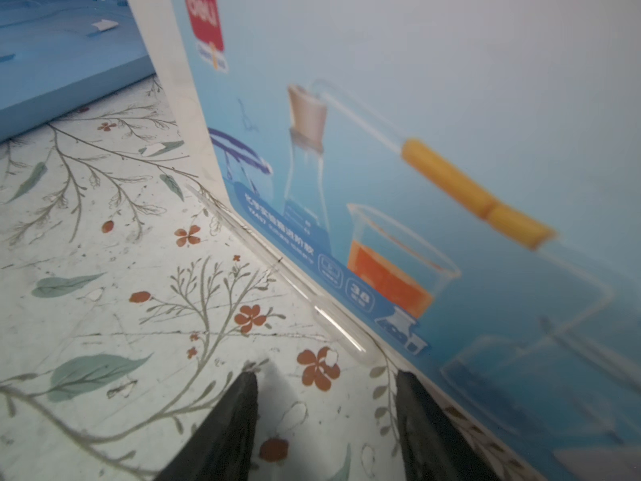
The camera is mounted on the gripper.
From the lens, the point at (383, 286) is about 8.2 cm away.
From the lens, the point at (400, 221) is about 6.4 cm away.
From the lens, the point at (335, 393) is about 10.5 cm away.
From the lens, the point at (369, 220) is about 7.0 cm away.
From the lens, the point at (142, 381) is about 10.3 cm away.
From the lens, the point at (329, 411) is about 10.1 cm away.
